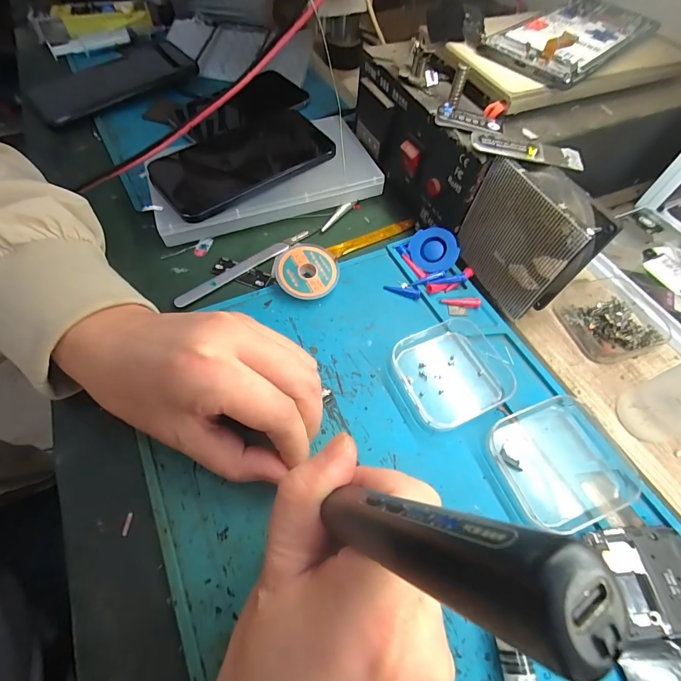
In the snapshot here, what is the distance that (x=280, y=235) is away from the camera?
30.6 cm

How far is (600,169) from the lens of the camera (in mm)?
298

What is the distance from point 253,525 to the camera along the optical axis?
187 millimetres

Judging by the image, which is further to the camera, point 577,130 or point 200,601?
point 577,130

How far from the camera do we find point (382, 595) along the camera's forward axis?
10.3 cm

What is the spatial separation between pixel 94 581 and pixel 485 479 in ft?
0.68

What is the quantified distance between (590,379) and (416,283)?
0.14 m

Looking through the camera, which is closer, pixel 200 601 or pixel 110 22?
pixel 200 601

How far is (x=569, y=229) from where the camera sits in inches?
7.80

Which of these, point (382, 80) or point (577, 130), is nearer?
point (577, 130)

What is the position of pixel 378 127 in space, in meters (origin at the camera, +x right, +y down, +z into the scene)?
(0.032, -0.178, 0.301)

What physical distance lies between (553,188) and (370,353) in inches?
5.80

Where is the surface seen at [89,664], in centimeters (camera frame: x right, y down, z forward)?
(-11.1, 14.3, 15.8)

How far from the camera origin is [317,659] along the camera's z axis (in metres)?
0.10

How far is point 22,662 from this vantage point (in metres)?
0.26

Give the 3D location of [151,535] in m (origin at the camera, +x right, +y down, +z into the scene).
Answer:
(-0.097, 0.100, 0.183)

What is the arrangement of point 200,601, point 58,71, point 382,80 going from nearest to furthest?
1. point 200,601
2. point 382,80
3. point 58,71

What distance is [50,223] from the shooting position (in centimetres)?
21.4

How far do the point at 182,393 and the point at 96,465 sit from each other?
0.10 meters

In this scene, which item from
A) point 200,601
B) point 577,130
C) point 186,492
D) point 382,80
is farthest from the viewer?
point 382,80

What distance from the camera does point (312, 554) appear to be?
130 mm

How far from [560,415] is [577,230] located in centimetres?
10.9

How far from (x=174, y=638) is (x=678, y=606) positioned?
239 millimetres
